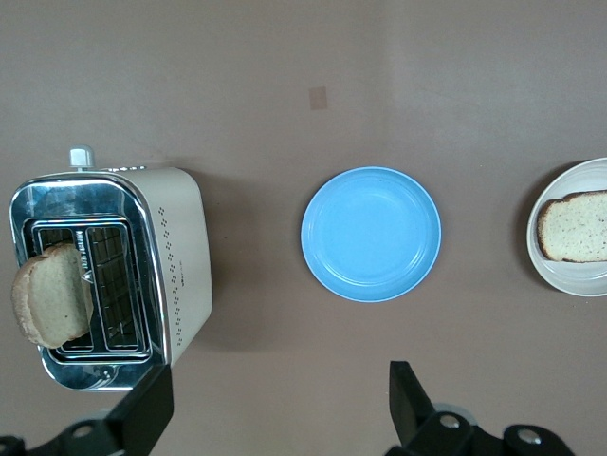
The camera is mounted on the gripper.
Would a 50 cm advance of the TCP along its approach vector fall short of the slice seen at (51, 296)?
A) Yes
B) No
B

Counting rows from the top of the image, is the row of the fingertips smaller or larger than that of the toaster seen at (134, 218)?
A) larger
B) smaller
A

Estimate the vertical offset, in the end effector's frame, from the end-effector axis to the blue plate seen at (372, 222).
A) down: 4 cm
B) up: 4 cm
B

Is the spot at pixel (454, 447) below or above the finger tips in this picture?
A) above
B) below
B

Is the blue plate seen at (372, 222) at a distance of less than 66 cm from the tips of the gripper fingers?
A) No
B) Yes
B

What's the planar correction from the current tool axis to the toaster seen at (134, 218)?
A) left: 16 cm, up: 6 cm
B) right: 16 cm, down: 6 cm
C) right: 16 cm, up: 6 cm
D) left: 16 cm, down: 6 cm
A

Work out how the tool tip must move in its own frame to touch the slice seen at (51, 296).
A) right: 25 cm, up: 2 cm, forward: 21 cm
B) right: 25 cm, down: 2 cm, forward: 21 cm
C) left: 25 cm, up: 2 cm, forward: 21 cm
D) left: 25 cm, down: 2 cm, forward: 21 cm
D

